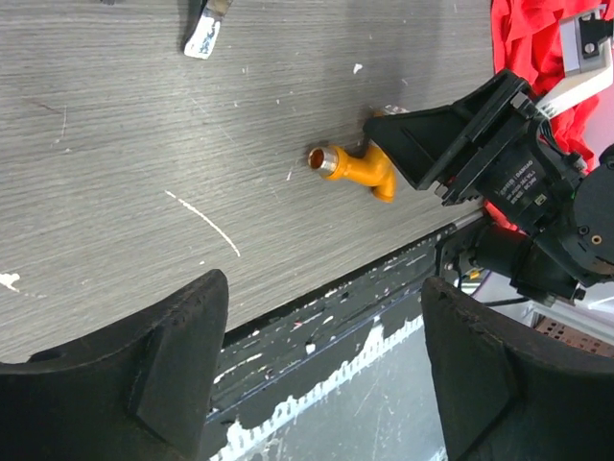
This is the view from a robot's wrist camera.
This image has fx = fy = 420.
the orange faucet at (359, 168) range from camera (inches)	13.5
greater camera distance (the surface at (377, 30), the surface at (551, 53))	surface at (551, 53)
depth reading for the surface at (564, 307) (inches)	30.8
